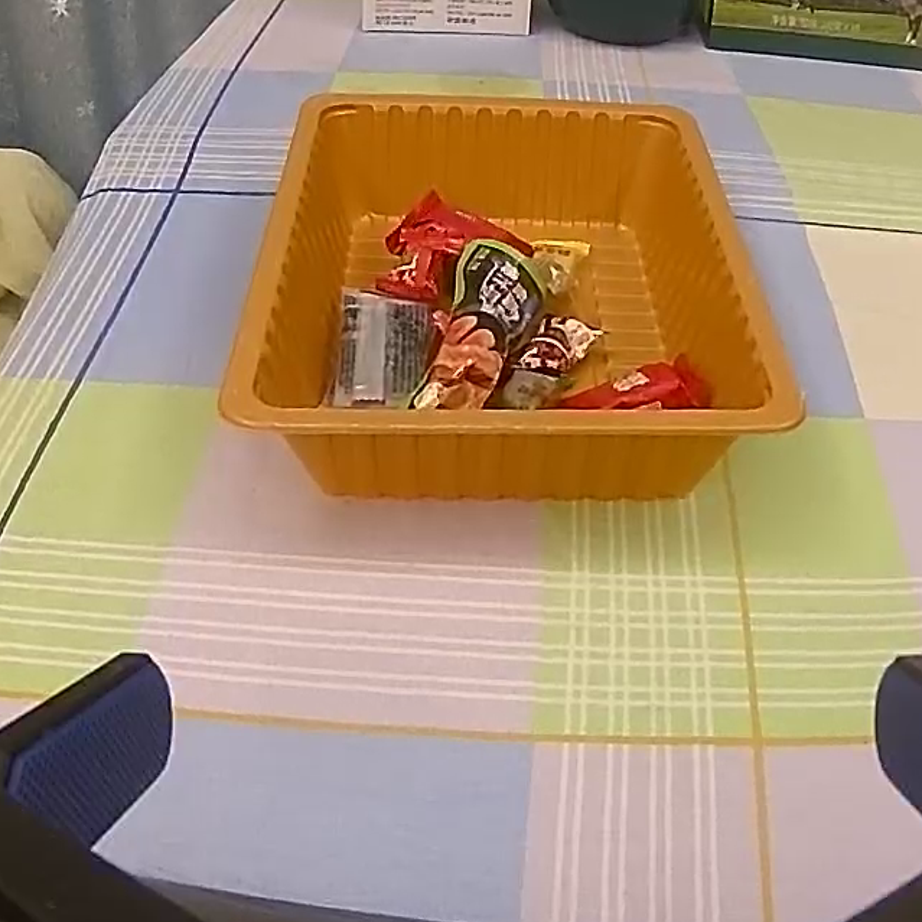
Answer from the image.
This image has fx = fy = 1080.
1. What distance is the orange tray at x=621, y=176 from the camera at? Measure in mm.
About 599 millimeters
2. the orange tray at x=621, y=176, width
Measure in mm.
About 216 millimeters
